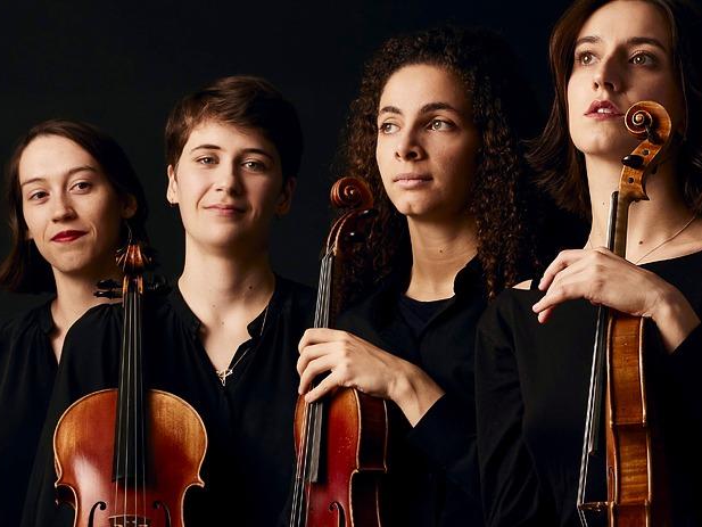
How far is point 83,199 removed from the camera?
14.9 feet

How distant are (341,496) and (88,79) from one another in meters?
2.43

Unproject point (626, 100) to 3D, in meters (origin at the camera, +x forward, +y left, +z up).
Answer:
(3.20, -0.38, 0.22)

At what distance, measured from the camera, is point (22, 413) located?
175 inches

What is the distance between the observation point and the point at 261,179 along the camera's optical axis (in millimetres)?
4153

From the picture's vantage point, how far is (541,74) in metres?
5.42

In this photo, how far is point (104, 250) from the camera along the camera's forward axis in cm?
454

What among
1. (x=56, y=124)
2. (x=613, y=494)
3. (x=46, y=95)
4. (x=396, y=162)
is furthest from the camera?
(x=46, y=95)

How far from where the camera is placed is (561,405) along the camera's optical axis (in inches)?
126

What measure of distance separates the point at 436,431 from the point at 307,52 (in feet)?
7.43

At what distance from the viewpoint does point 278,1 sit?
5.70 metres

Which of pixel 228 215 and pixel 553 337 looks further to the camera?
pixel 228 215

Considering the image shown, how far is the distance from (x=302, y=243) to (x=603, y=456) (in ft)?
7.70

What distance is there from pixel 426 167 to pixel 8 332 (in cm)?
123

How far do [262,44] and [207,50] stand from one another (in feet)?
0.46

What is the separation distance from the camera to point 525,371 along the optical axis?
3322 mm

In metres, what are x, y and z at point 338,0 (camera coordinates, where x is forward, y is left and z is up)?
(5.67, 0.03, 0.64)

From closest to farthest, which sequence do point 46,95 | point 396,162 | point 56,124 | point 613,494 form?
1. point 613,494
2. point 396,162
3. point 56,124
4. point 46,95

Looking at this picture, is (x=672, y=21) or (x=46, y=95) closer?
(x=672, y=21)

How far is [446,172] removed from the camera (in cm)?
377

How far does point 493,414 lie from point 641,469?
0.61 metres

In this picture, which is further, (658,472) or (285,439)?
(285,439)

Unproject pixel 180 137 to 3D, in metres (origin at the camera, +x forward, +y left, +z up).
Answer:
(4.27, 0.31, 0.23)
